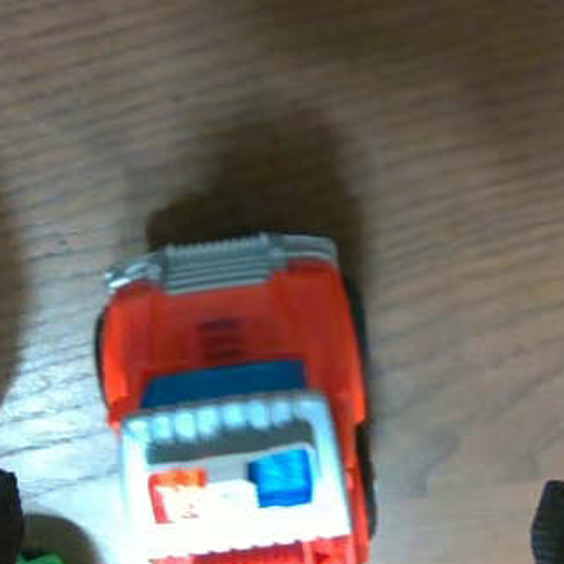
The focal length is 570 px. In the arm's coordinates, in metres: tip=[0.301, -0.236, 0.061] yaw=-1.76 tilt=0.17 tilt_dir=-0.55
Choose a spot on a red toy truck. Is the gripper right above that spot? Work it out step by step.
Red toy truck: pixel (229, 339)
Spot straight below the gripper: (266, 510)
Offset right in the image: about -0.006 m
Offset up in the image: about 0.022 m
Image right, in the arm's axes = (cos(yaw), sin(yaw)) = (cos(-1.76), sin(-1.76)) = (-0.188, -0.982)
Image up, in the arm's axes = (-sin(yaw), cos(yaw)) = (0.982, -0.188)
Move = offset right * image right + offset up * image up = -0.006 * (-0.188, -0.982) + 0.022 * (0.982, -0.188) = (0.023, 0.002) m
New position = tip + move = (0.301, -0.236) + (0.023, 0.002) = (0.324, -0.234) m
Length of the move = sqrt(0.023^2 + 0.002^2) = 0.023 m
Lined up (within 0.02 m)? 0.023 >= 0.02, so no
